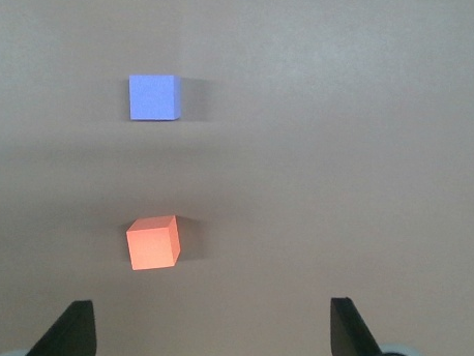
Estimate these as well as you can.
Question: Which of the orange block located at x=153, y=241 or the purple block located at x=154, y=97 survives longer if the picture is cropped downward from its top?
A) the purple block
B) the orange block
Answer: B)

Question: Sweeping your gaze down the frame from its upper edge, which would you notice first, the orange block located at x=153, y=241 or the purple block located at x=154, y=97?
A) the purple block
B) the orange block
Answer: A)

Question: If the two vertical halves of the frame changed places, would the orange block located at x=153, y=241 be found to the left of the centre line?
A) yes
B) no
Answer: B)

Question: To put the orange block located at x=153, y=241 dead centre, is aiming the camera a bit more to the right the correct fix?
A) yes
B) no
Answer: B)

